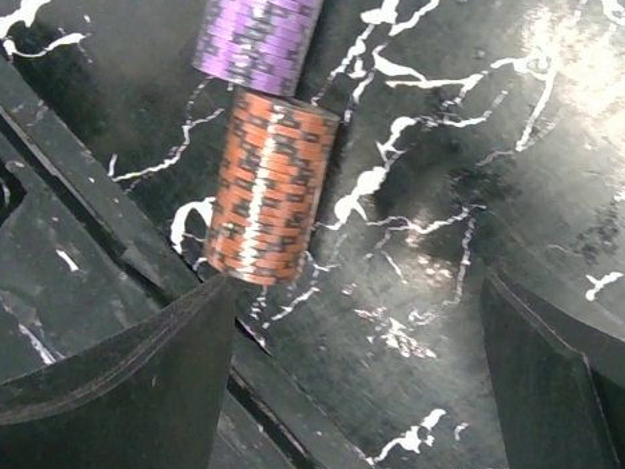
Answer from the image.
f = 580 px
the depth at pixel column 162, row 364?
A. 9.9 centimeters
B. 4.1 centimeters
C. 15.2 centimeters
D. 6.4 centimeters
A. 9.9 centimeters
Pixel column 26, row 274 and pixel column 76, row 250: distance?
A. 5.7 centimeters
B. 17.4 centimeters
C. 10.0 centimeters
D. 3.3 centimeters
D. 3.3 centimeters
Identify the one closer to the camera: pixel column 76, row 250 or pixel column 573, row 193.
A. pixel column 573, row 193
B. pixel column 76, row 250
A. pixel column 573, row 193
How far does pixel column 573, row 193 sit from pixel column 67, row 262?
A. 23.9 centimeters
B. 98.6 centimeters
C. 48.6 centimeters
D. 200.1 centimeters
A. 23.9 centimeters
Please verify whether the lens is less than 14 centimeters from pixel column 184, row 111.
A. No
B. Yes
A. No
